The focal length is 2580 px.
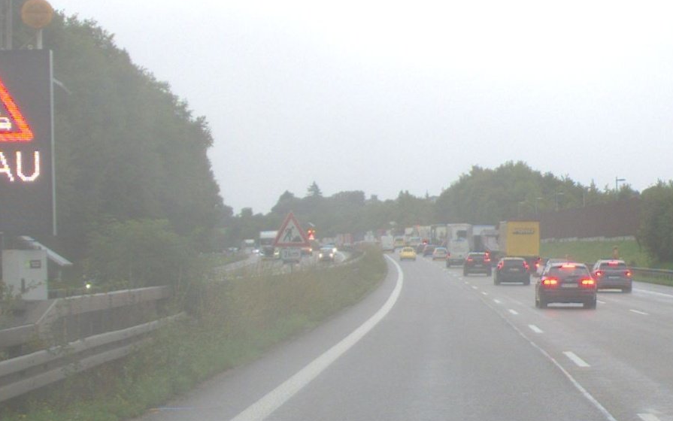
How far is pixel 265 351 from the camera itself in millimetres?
39984

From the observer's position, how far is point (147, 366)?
2917 cm

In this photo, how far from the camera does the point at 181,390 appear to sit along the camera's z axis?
27.2 meters

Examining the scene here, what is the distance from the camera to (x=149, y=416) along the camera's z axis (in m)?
24.2

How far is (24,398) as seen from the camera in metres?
20.2

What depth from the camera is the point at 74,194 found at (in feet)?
95.0

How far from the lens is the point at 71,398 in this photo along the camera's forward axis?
74.1ft

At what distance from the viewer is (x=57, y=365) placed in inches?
849
